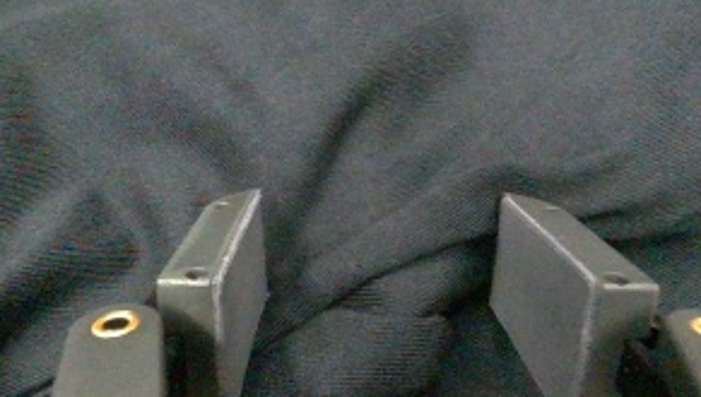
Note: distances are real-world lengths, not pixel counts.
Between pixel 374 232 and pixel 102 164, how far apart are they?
67mm

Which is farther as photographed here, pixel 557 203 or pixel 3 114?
pixel 3 114

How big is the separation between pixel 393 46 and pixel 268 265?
0.062 meters

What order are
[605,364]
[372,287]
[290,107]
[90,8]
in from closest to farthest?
[605,364] → [372,287] → [290,107] → [90,8]

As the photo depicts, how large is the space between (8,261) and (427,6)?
0.118 metres

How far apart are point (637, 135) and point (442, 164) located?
0.120 ft

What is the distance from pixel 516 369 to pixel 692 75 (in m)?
0.070

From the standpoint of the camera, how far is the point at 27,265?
0.095 metres

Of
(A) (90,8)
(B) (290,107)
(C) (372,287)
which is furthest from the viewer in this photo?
(A) (90,8)

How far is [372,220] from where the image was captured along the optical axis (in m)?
0.104

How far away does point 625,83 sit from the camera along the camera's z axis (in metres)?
0.111

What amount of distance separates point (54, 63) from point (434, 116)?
0.103 m

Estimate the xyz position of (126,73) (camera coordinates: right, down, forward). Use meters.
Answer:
(-0.060, -0.033, 0.137)

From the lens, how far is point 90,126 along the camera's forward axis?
12.7cm

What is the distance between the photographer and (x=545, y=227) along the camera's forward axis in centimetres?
8.6

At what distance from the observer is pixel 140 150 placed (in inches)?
4.82

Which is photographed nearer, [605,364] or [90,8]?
[605,364]

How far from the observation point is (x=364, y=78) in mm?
122

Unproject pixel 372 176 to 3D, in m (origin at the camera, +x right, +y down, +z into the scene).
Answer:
(0.004, -0.005, 0.112)

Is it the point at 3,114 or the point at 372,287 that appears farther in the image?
the point at 3,114

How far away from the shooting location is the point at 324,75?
0.410 ft

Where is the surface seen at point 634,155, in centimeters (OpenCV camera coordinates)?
(5.3, -0.8, 10.0)

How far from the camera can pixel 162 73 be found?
135 mm
